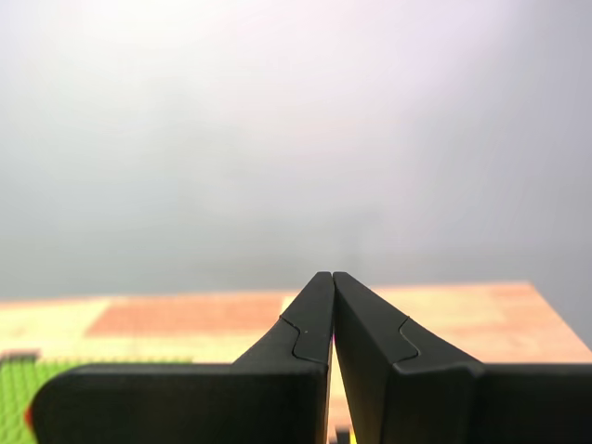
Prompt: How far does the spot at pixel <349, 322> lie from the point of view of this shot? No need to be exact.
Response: Roughly 8cm

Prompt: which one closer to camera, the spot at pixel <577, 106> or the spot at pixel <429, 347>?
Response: The spot at pixel <429, 347>

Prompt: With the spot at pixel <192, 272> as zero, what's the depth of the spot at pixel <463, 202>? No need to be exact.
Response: Roughly -16cm

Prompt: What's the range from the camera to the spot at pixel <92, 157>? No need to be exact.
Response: Roughly 105cm

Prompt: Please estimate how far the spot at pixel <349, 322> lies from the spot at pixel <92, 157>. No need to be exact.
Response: Roughly 115cm

